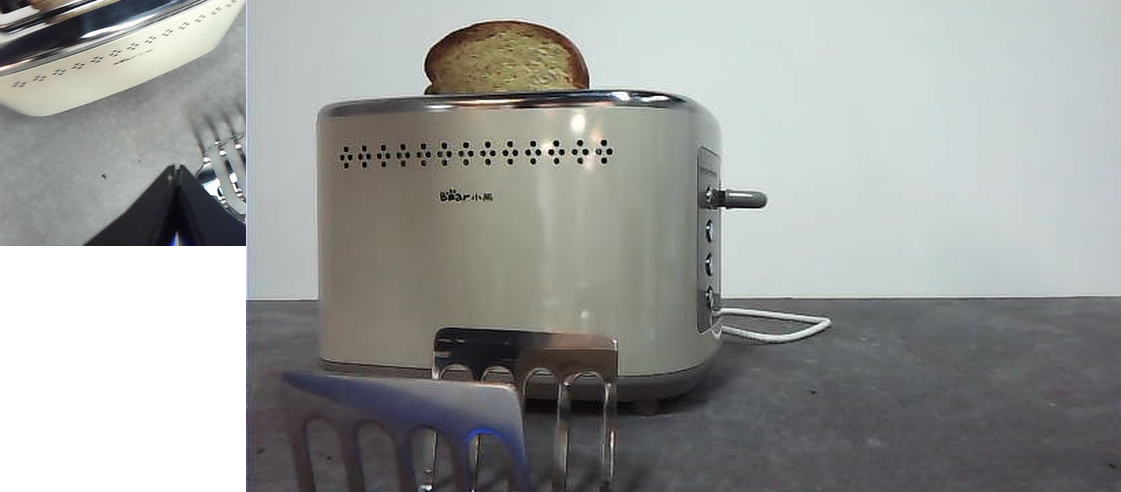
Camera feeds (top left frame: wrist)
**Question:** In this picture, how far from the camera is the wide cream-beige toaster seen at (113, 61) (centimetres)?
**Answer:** It's 27.6 centimetres away.

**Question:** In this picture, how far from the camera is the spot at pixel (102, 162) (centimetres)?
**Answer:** It's 39.7 centimetres away.

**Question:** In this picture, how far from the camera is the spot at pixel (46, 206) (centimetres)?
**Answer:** It's 39.4 centimetres away.

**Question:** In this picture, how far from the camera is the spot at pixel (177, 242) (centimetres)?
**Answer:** It's 14.2 centimetres away.

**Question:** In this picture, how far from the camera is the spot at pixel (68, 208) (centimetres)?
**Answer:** It's 39.3 centimetres away.

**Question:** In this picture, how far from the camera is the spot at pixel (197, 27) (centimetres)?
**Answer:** It's 27.8 centimetres away.

